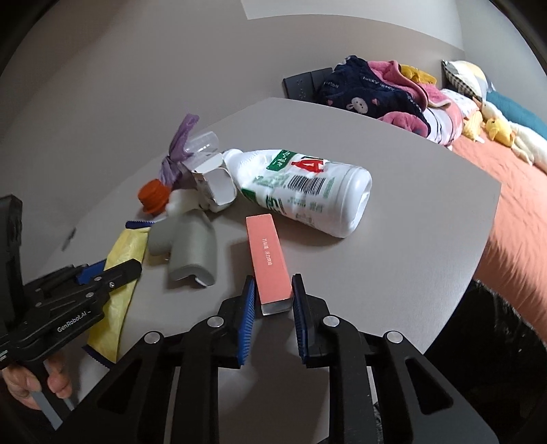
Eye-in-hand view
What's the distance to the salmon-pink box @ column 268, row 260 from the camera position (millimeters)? 123 millimeters
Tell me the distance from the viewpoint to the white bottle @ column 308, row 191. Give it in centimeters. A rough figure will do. 14 centimeters
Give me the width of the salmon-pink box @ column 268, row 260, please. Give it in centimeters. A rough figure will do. 2 centimeters
